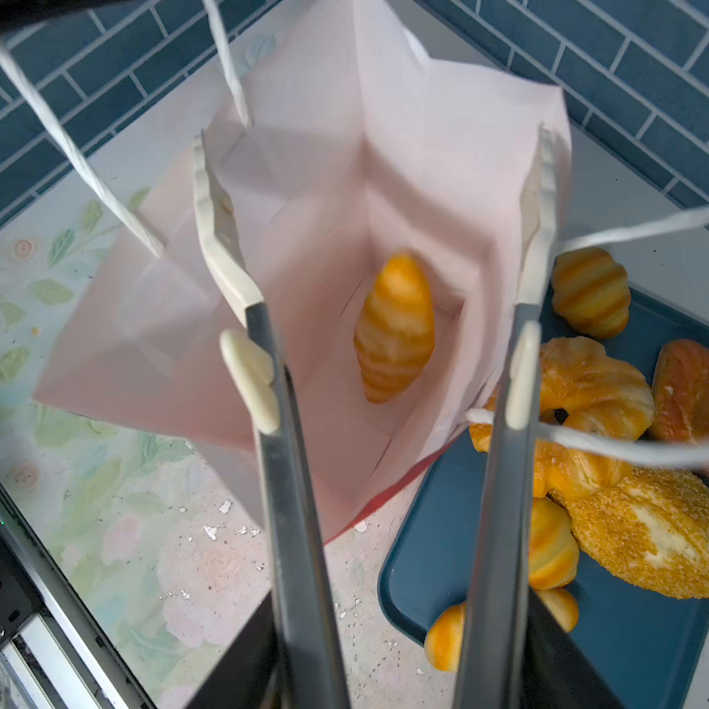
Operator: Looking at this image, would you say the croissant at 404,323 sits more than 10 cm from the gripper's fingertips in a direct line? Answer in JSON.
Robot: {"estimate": true}
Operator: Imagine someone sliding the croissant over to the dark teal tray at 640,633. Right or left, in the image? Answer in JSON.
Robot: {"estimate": "right"}
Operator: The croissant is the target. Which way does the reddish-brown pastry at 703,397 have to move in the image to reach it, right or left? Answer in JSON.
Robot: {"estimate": "left"}
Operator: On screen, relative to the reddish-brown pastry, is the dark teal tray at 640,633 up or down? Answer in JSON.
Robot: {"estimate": "down"}
